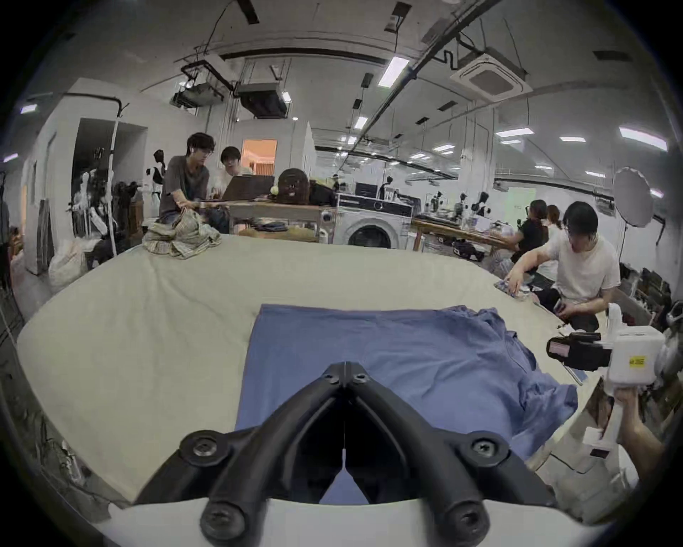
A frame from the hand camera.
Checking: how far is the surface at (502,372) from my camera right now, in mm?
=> Looks like 301 millimetres.
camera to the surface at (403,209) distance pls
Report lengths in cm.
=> Maybe 145.0 centimetres.
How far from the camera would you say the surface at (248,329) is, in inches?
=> The camera is 14.1 inches from the surface at (248,329).
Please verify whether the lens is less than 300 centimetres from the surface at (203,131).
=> No
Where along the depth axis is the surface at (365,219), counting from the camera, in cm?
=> It's roughly 144.6 centimetres from the lens.
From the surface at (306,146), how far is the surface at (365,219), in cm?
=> Best guess: 568.1 centimetres.
